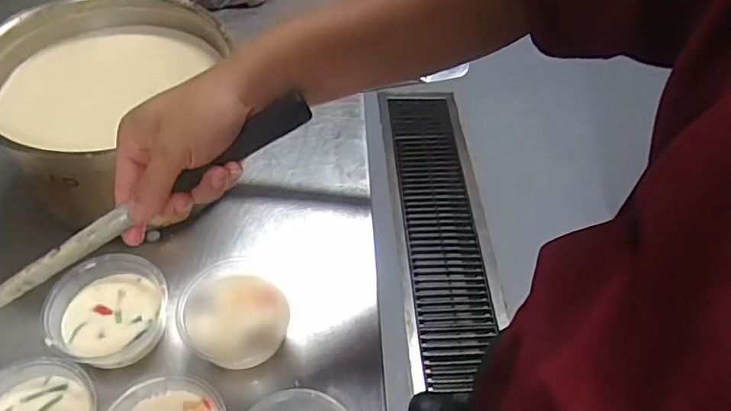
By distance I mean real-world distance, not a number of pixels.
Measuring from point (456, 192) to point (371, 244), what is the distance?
1.256 meters

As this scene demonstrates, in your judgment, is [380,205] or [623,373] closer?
[623,373]

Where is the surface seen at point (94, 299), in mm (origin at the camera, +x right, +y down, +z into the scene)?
(-251, 87, 509)

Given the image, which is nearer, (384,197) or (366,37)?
(366,37)

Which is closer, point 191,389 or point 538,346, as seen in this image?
point 538,346

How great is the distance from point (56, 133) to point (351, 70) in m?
0.348

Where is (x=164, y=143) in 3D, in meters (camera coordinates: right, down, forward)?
(-0.128, -0.040, 0.349)

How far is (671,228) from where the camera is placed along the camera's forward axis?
0.281 meters

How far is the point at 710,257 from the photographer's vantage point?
250 mm

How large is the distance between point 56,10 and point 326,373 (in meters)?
0.492

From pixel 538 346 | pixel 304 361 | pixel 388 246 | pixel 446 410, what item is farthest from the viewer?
pixel 388 246

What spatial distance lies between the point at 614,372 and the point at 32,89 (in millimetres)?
591

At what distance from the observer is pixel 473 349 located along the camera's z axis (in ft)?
4.848

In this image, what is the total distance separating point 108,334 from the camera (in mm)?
486

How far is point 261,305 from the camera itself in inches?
20.47

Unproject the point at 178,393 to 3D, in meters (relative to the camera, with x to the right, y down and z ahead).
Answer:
(-0.155, 0.155, 0.455)

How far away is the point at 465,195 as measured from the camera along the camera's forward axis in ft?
5.982

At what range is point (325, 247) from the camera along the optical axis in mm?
612

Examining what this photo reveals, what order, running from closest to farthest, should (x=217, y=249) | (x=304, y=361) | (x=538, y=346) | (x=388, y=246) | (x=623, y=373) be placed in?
(x=623, y=373), (x=538, y=346), (x=304, y=361), (x=217, y=249), (x=388, y=246)

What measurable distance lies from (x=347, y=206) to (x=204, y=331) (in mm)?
223

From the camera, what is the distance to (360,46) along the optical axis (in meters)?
0.395

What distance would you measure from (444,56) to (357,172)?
26.2cm

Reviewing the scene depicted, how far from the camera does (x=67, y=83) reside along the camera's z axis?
0.591m
